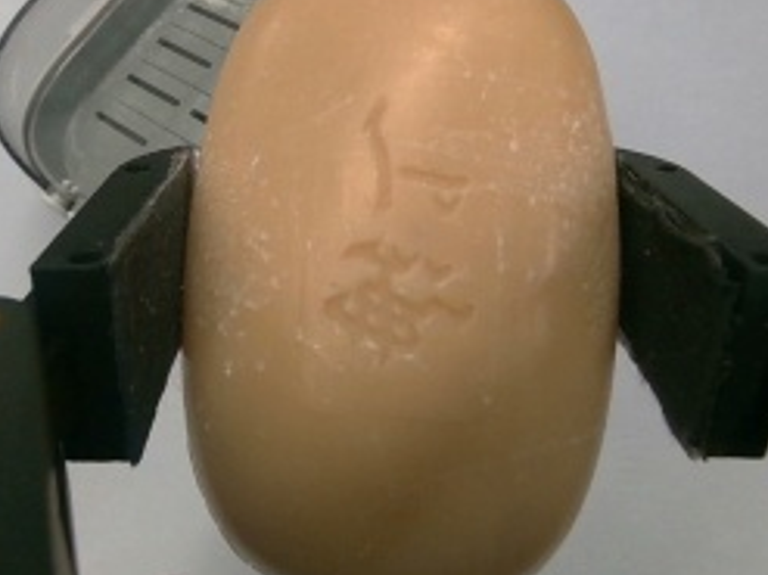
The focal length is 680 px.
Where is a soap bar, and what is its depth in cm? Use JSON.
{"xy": [399, 337], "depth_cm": 7.9}
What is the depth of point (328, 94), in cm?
8.9
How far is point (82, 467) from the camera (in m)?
0.217
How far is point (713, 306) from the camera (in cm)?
7.7
